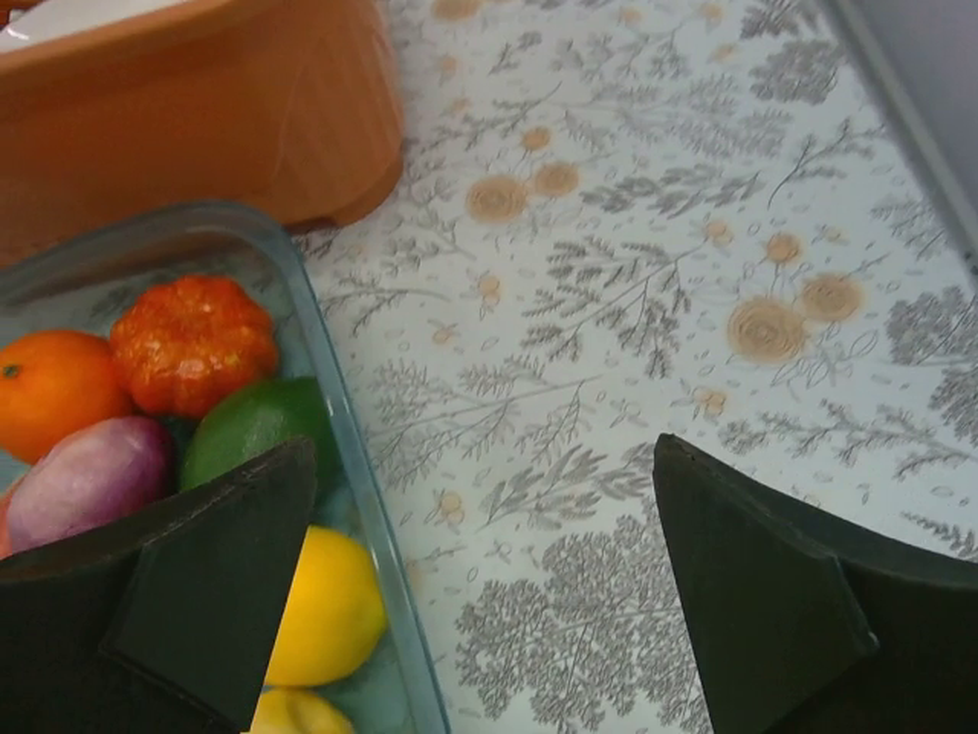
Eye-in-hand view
### If a vertical line swept across the image from left to right, which would it hit last: the purple onion at pixel (107,470) or the yellow lemon at pixel (333,620)?
The yellow lemon

### Reading the photo row by row from the bottom, which of the yellow lemon at pixel (333,620) or the purple onion at pixel (107,470) would you reach first?
The yellow lemon

### If each object's y is its pixel distance from the top edge of the image, which is farther from zero, the purple onion at pixel (107,470) or the yellow lemon at pixel (333,620)?
The yellow lemon

### Swinging the camera to the right, is the yellow lemon at pixel (333,620) lost from view later or earlier than the middle of the current shot?
Earlier

